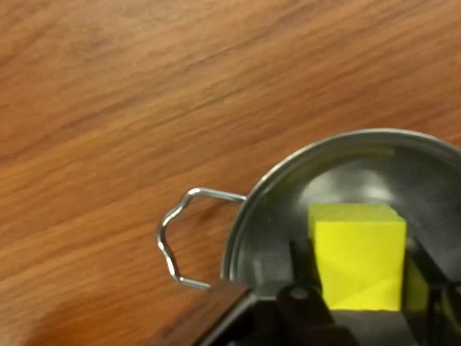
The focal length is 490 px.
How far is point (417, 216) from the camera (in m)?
0.18
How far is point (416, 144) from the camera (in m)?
0.15
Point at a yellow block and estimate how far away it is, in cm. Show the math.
Location: (357, 230)
Edges: (316, 257), (403, 257)
Size in the image = 403 - 316 = 87 px
True size: about 2.8 cm
Depth = focal length * true size / size in the image = 490 * 2.8 / 87 = 15.8 cm
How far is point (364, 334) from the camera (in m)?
0.20
